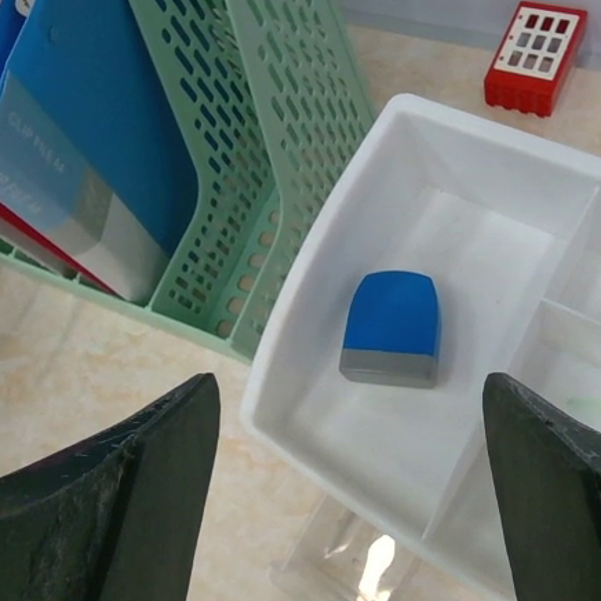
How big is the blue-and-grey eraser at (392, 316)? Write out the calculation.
Real size ≈ 5.4 cm
Edges: (387, 383), (397, 271)
Apparent size = sqrt((397 - 387)^2 + (383 - 271)^2) = 112 px
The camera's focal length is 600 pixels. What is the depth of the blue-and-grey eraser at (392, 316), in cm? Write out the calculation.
Distance = focal length * real size / apparent size = 600 * 5.4 / 112 = 28.9 cm
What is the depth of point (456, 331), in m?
0.288
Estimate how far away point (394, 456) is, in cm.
27.7
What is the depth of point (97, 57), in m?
0.345
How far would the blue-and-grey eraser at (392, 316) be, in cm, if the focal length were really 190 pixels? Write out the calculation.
Distance = focal length * real size / apparent size = 190 * 5.4 / 112 = 9.2 cm
